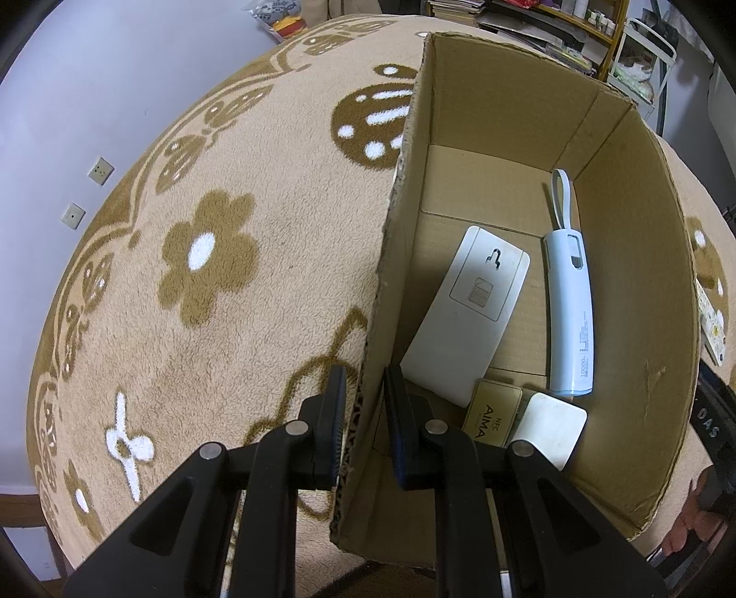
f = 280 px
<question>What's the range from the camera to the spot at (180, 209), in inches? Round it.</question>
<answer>approximately 9 inches</answer>
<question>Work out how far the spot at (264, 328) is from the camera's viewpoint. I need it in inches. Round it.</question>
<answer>approximately 7 inches</answer>
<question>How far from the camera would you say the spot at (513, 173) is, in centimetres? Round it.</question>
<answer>approximately 19 centimetres</answer>
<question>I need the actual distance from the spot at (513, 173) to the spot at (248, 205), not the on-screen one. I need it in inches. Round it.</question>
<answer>approximately 9 inches</answer>
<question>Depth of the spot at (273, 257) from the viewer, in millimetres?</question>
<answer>approximately 200 millimetres</answer>
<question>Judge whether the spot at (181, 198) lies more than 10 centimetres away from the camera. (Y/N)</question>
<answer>Y</answer>
